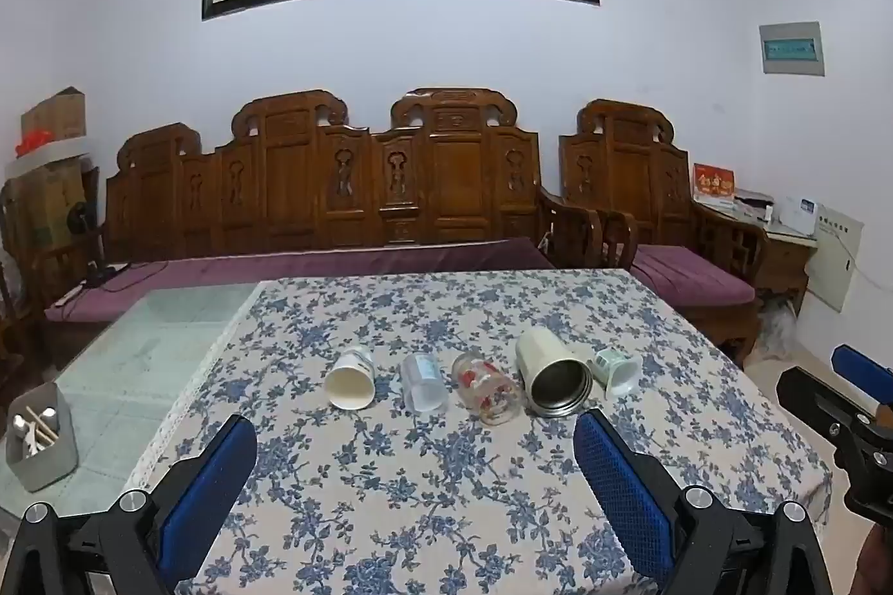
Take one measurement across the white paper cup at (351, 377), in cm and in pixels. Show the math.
Actual size ≈ 6.6 cm
Edges: (325, 377), (374, 377)
Size in pixels = 374 − 325 = 49 px
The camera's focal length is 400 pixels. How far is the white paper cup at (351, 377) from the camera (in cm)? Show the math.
Distance = focal length × actual size / size in pixels = 400 × 6.6 / 49 = 53.9 cm
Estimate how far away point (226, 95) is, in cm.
145.4
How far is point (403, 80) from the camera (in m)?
1.464
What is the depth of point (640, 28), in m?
1.307
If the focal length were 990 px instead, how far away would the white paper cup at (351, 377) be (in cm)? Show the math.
Distance = focal length × actual size / size in pixels = 990 × 6.6 / 49 = 133.3 cm
